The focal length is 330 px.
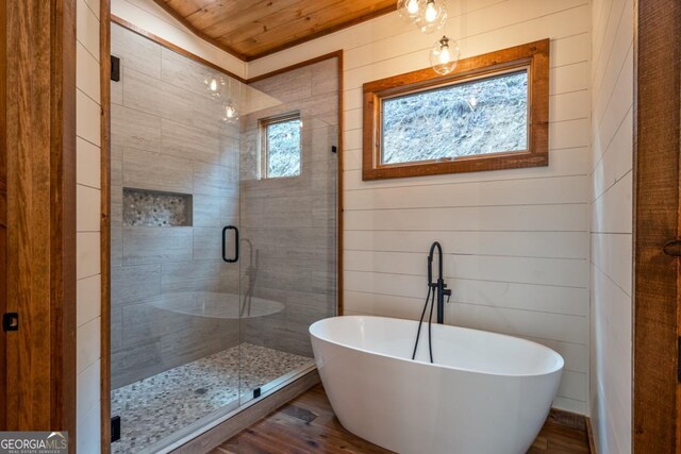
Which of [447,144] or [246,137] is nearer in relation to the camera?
[447,144]

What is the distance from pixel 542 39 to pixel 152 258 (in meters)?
3.16

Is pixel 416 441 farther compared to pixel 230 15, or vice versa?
pixel 230 15

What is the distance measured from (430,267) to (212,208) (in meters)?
2.01

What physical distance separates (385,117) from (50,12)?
7.01 ft

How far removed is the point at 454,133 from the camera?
2.43 m

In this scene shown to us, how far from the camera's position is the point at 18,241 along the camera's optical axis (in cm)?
95

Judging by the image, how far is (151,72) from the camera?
256cm

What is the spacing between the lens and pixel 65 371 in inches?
40.8

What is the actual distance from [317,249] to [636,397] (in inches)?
93.9

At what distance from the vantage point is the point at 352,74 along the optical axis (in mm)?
2789

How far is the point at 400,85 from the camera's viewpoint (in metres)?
2.57

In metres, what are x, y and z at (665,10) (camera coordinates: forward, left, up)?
(0.72, -0.71, 0.47)

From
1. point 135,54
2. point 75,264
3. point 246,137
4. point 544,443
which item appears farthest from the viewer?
point 246,137

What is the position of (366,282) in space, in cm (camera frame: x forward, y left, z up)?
(275, -22, -46)

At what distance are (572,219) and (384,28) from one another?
6.50ft

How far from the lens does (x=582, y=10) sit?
6.54ft

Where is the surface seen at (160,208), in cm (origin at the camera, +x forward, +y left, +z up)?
(277, 150, 15)

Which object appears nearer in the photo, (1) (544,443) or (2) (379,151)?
(1) (544,443)

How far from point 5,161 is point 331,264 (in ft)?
7.38

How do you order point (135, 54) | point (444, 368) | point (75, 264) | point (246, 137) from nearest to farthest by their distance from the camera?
point (75, 264), point (444, 368), point (135, 54), point (246, 137)

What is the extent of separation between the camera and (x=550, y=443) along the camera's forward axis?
6.24 feet

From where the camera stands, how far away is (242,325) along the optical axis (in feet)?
9.72
